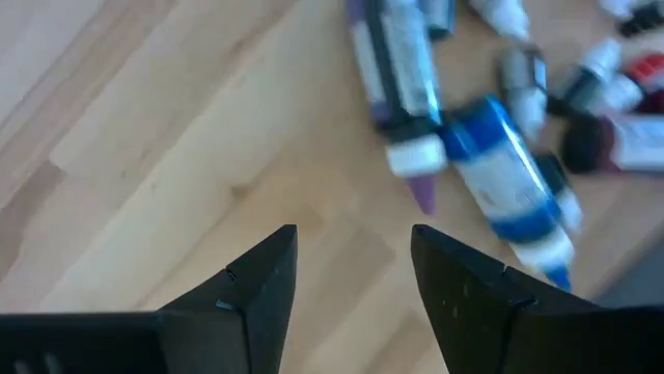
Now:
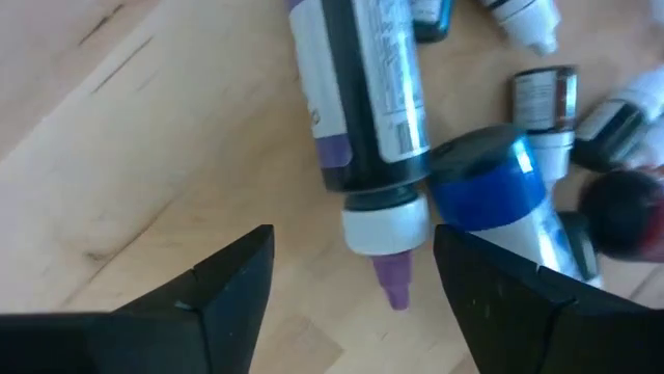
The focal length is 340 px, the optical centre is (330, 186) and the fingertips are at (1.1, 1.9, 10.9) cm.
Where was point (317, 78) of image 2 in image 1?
[367, 68]
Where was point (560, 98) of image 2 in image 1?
[531, 71]
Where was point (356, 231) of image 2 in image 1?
[396, 162]
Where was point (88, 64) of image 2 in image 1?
[230, 72]
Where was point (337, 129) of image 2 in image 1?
[380, 98]
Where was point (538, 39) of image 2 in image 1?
[514, 32]
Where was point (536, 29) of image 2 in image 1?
[512, 25]
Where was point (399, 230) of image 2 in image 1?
[423, 160]
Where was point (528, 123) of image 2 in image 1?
[512, 89]
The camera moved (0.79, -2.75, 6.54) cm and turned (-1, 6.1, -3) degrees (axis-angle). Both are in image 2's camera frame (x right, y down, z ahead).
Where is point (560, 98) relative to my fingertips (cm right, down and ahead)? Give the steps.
Same point in image 1: (531, 71)
Lens distortion: small
With the camera's turn undone = (531, 71) rotated by (1, -6.1, 3) degrees = (491, 80)
Parallax in x = 491 - 560 = -69 px
Pixels from centre = 491 - 330 = 161 px
Depth = (focal length × move right - pixels from centre × move ahead) / parallax = (340 × 0.79 - 161 × 6.54) / (-69) = (268.6 - 1052.94) / (-69) = -784.34 / (-69) = 11.4 cm
Right of the camera ≈ 7.9 cm
Down from the camera ≈ -3.0 cm
From the fingertips = (right, down, depth) - fingertips = (7.9, -3.0, 11.4) - (1.1, 1.9, 10.9) = (6.8, -4.9, 0.5) cm
Between the fingers? no
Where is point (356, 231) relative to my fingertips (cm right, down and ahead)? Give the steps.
Same point in image 1: (396, 162)
Lens distortion: small
With the camera's turn undone = (396, 162) rotated by (1, -6.1, 3) degrees = (360, 159)
Parallax in y = 159 - 231 = -72 px
Pixels from centre = 159 - 186 = -27 px
Depth = (focal length × move down - pixels from centre × move ahead) / parallax = (340 × (-2.75) - (-27) × 6.54) / (-72) = (-935 - (-176.58)) / (-72) = -758.42 / (-72) = 10.5 cm
Right of the camera = (x - centre x) × depth / focal length = (356 - 330) × 10.5 / 340 = 0.8 cm
Down from the camera = (y - centre y) × depth / focal length = (231 - 186) × 10.5 / 340 = 1.4 cm
From the fingertips = (right, down, depth) - fingertips = (0.8, 1.4, 10.5) - (1.1, 1.9, 10.9) = (-0.3, -0.5, -0.4) cm
Between the fingers? yes
